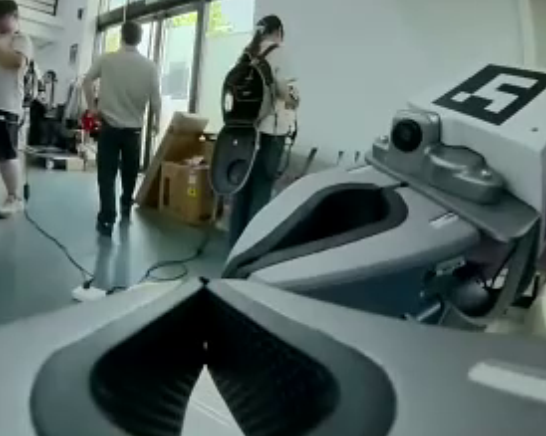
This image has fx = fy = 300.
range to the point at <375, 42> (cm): 219.0
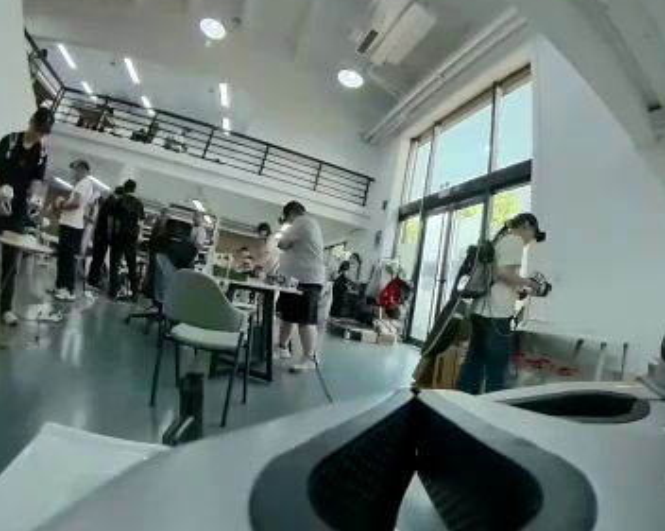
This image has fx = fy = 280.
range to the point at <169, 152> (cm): 538.8
